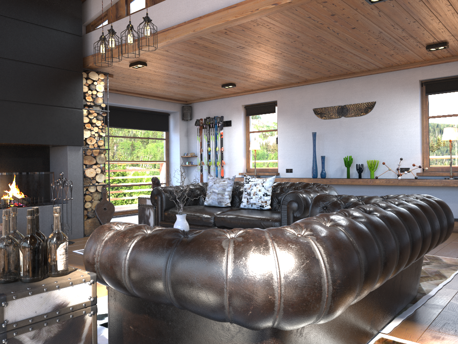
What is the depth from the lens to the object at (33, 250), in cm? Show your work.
Edges: (31, 209), (31, 282)
Real span parallel to the image plane ~ 29.7 cm
Apparent span = 282 - 209 = 73 px
Focal length ~ 400 px
Distance from the camera = focal length * real span / apparent span = 400 * 29.7 / 73 = 162.7 cm
